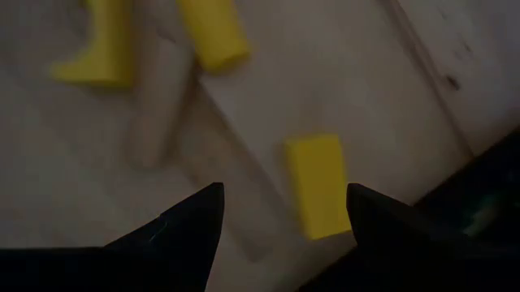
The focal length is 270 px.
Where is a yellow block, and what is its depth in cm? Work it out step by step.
Location: (317, 184)
Opposite edges: (310, 135), (328, 235)
Span in the image = √((328 - 310)² + (235 - 135)²) = 102 px
Physical span ≈ 6.2 cm
Depth = focal length × physical span / span in the image = 270 × 6.2 / 102 = 16.4 cm
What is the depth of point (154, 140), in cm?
16.4
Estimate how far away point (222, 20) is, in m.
0.139
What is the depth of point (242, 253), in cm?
18.7
